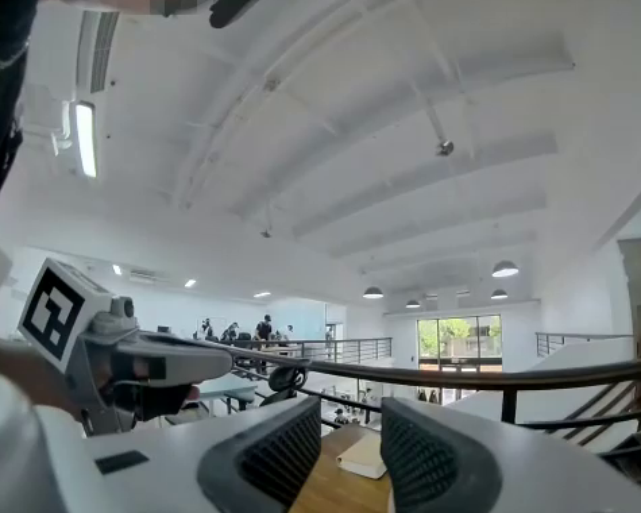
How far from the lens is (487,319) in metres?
4.59

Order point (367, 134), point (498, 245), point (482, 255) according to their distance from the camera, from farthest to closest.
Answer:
point (482, 255), point (498, 245), point (367, 134)

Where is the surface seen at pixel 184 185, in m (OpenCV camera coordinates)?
(-2.221, -1.207, 3.095)

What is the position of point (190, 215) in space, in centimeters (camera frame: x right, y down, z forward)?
(-266.5, -91.1, 399.4)

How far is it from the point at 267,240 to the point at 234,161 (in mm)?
2510

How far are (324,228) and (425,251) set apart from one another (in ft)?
9.54

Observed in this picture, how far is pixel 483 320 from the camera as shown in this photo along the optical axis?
465.6cm

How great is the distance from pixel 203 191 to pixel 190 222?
106.8cm

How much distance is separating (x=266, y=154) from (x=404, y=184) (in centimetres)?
226.4

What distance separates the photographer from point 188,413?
83.09 inches

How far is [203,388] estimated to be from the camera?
50.93 inches

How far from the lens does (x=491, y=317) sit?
4528mm

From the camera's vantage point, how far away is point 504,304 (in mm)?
4352

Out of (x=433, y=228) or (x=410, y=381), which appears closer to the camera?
(x=410, y=381)

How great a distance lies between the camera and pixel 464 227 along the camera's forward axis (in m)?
4.00

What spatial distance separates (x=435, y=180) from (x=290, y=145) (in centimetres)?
228.5

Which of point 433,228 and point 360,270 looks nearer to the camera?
point 433,228

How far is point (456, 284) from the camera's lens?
5.24m

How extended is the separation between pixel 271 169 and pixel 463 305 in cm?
604.5

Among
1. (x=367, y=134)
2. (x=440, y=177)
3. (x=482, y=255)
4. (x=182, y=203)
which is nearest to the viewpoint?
(x=367, y=134)

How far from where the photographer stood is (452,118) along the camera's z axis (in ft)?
6.75

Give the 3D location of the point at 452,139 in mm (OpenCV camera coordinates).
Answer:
(1746, -1707, 2361)

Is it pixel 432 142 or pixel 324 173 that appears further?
pixel 324 173
